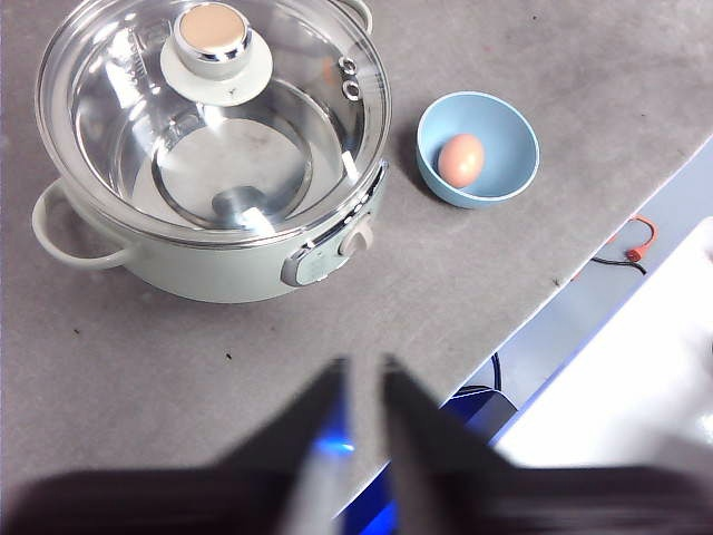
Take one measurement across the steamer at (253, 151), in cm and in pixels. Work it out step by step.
True size ≈ 22.1 cm
Endpoints: (47, 151), (382, 151)
Size in the image = 382 − 47 = 335 px
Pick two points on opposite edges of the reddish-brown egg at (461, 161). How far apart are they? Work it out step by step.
True size ≈ 4.6 cm
Endpoints: (438, 161), (484, 161)
Size in the image = 484 − 438 = 46 px
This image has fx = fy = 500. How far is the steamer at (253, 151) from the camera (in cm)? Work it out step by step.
Distance = focal length × true size ÷ size in the image = 500 × 22.1 ÷ 335 = 33.0 cm
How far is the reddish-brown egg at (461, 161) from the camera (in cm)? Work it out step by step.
Distance = focal length × true size ÷ size in the image = 500 × 4.6 ÷ 46 = 50.0 cm
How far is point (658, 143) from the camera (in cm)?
57.3
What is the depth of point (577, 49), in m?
0.61
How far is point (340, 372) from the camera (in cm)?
11.7
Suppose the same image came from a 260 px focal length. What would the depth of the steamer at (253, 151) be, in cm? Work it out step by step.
Distance = focal length × true size ÷ size in the image = 260 × 22.1 ÷ 335 = 17.2 cm
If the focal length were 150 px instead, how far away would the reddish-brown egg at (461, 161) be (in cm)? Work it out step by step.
Distance = focal length × true size ÷ size in the image = 150 × 4.6 ÷ 46 = 15.0 cm
